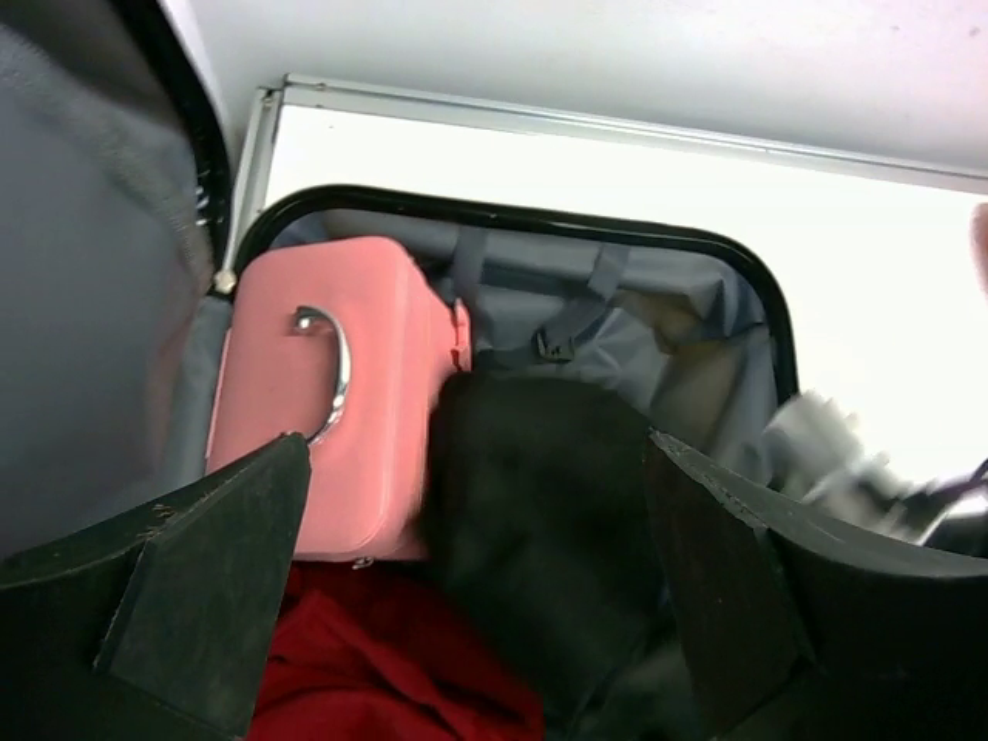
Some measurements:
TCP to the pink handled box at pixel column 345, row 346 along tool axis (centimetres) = 15.4
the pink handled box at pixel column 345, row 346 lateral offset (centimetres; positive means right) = -8.1
